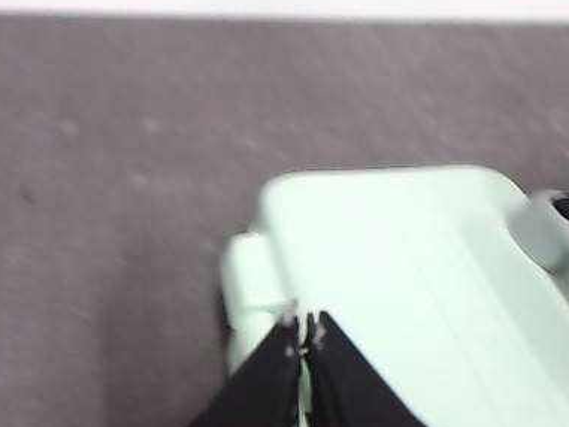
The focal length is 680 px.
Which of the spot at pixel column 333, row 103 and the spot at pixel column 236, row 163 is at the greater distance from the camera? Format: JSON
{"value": "spot at pixel column 333, row 103"}
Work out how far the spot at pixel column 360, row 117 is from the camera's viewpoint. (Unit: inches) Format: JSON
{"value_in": 23.9}
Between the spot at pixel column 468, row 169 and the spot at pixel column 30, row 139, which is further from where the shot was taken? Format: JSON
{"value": "spot at pixel column 30, row 139"}
